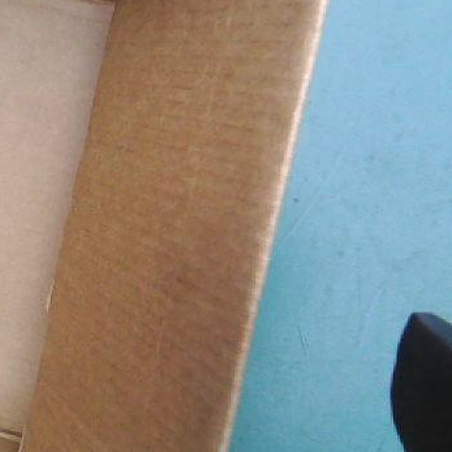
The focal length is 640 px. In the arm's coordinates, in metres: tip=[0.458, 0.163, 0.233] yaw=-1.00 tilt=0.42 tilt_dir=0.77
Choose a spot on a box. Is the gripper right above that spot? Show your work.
Box: at (18, 120)
Going straight down, the gripper lands at: (172, 316)
Offset right in the image: about -0.068 m
Offset up in the image: about 0.064 m
Image right, in the arm's axes = (cos(yaw), sin(yaw)) = (cos(-1.00), sin(-1.00)) = (0.540, -0.841)
Image up, in the arm's axes = (-sin(yaw), cos(yaw)) = (0.841, 0.540)
Move = offset right * image right + offset up * image up = -0.068 * (0.540, -0.841) + 0.064 * (0.841, 0.540) = (0.017, 0.092) m
Goal = tip + move = (0.458, 0.163) + (0.017, 0.092) = (0.475, 0.255) m
Distance to move = sqrt(0.017^2 + 0.092^2) = 0.094 m
Lined up (within 0.02 m)? 0.094 >= 0.02, so no
